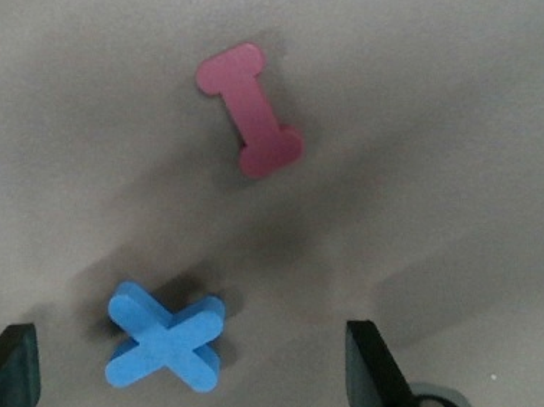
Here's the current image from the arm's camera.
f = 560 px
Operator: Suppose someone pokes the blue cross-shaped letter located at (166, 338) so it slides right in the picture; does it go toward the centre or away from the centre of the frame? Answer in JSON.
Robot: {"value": "toward the centre"}
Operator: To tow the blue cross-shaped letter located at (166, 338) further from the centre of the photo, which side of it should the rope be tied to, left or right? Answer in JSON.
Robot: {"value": "left"}
